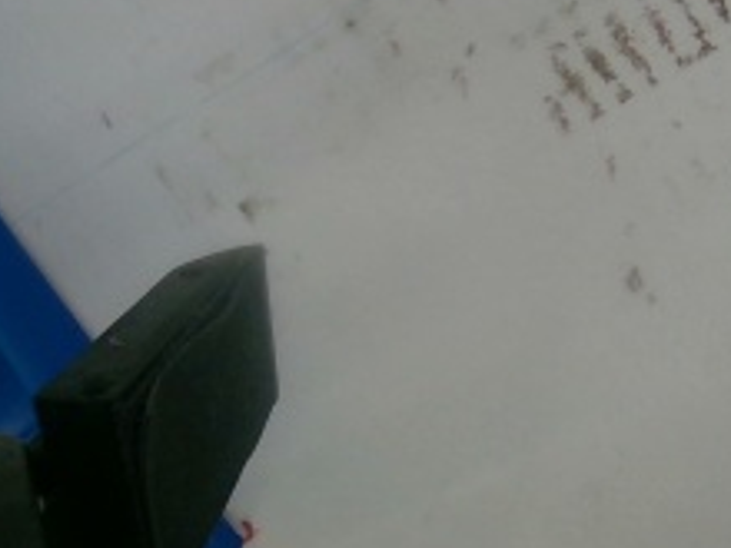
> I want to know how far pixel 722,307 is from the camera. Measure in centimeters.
25.4
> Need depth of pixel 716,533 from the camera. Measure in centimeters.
28.1
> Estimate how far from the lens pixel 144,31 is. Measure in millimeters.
255
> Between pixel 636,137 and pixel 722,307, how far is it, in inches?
2.9
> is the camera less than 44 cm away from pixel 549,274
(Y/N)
Y
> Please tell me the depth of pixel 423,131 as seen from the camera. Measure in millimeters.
251
